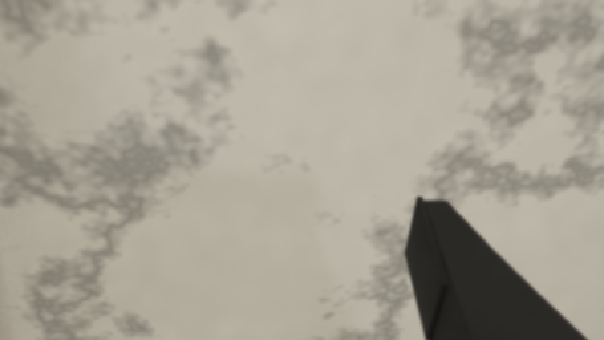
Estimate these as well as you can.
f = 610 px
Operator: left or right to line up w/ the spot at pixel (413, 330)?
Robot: right
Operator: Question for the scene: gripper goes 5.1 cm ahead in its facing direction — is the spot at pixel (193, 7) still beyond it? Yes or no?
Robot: Yes.
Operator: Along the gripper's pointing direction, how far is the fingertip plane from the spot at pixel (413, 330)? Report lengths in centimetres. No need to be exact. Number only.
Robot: 8
